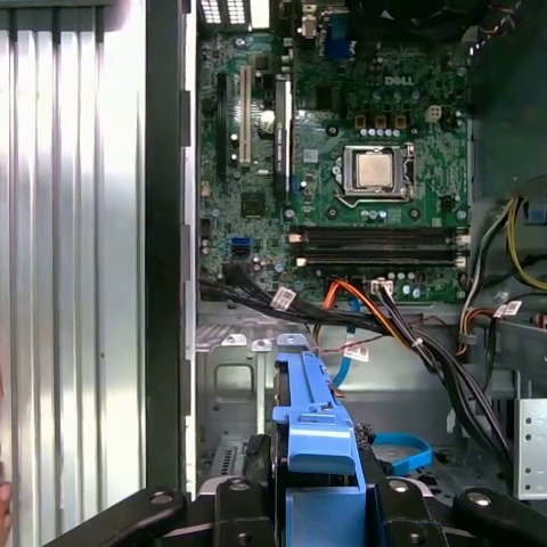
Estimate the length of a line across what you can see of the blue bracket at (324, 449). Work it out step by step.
Physical size ~ 2.0 cm
Edge pixels: (288, 453), (357, 446)
Size in pixels = sqrt((357 - 288)**2 + (453 - 446)**2) = 69 px
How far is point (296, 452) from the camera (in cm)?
12.2
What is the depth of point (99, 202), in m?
0.421
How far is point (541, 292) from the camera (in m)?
0.399
